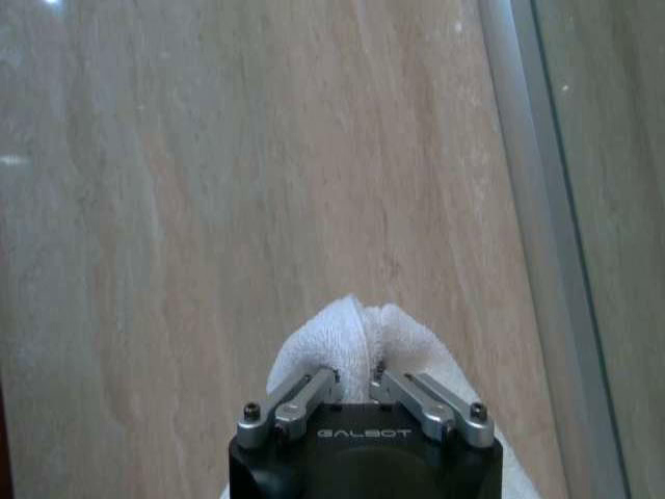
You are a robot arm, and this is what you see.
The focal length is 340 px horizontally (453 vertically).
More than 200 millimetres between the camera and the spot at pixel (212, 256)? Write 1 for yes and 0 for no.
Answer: 1
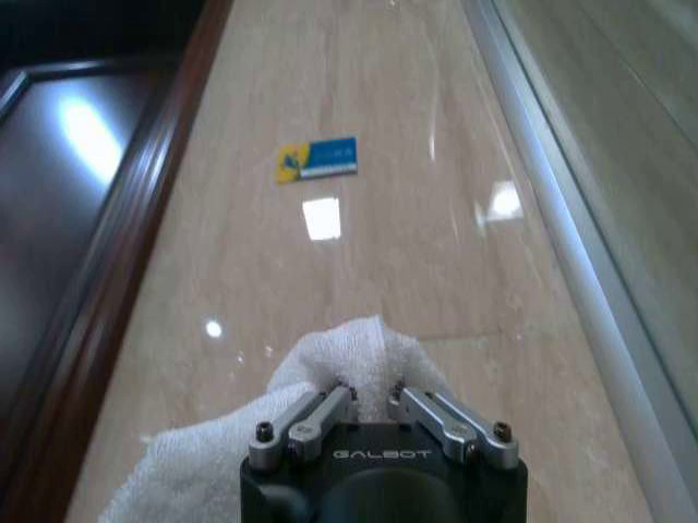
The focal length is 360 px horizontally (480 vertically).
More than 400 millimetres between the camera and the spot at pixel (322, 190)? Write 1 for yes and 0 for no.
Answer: 1
